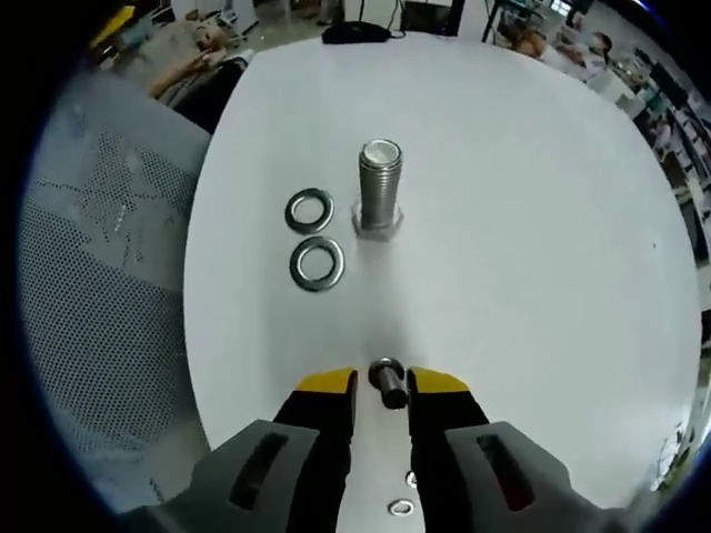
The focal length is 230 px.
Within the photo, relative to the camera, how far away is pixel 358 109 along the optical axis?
0.653 ft

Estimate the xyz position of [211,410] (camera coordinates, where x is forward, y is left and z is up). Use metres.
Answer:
(0.123, 0.121, -0.109)

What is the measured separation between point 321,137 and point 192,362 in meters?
0.221

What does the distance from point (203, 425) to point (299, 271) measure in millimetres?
153

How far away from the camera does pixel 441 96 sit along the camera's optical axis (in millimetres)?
210

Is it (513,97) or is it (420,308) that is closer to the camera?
(420,308)

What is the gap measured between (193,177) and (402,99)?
24.1 centimetres

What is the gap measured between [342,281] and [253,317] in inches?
2.64

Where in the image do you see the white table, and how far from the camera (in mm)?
(533, 245), 161 mm

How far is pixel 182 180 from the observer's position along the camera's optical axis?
0.173 m

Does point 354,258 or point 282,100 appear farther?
point 282,100

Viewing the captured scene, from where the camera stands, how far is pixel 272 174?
17.6 centimetres

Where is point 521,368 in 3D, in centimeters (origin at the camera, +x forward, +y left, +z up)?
(13.6, -11.0, -7.4)

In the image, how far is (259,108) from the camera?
20.6 centimetres

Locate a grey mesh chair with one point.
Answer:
(99,254)

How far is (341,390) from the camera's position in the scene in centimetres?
8.9

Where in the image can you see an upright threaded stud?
(378, 183)

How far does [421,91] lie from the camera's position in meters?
0.211

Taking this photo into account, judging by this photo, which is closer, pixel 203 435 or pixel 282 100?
pixel 203 435

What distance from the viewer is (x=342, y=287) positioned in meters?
0.151
